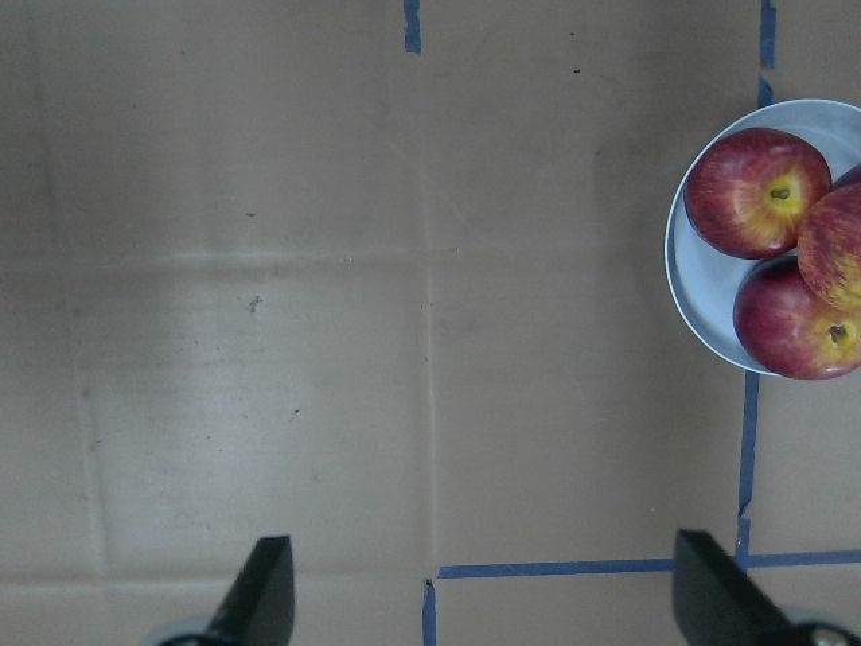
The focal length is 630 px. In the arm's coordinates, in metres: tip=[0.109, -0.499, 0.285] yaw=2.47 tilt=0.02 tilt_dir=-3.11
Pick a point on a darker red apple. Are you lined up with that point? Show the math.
Darker red apple: at (829, 234)
Spot straight below the gripper: (446, 370)
Gap right in the image ≈ 0.203 m
Gap up in the image ≈ 0.085 m
Image right, in the arm's axes = (cos(yaw), sin(yaw)) = (cos(2.47), sin(2.47)) = (-0.783, 0.622)
Image up, in the arm's axes = (-sin(yaw), cos(yaw)) = (-0.622, -0.783)
Move = gap right × image right + gap up × image up = 0.203 × (-0.783, 0.622) + 0.085 × (-0.622, -0.783) = (-0.212, 0.060) m
Target = tip + move = (0.109, -0.499) + (-0.212, 0.060) = (-0.103, -0.439) m
Length of the move = √((-0.212)² + 0.060²) = 0.220 m
Lined up (within 0.02 m)? 0.220 ≥ 0.02, so no
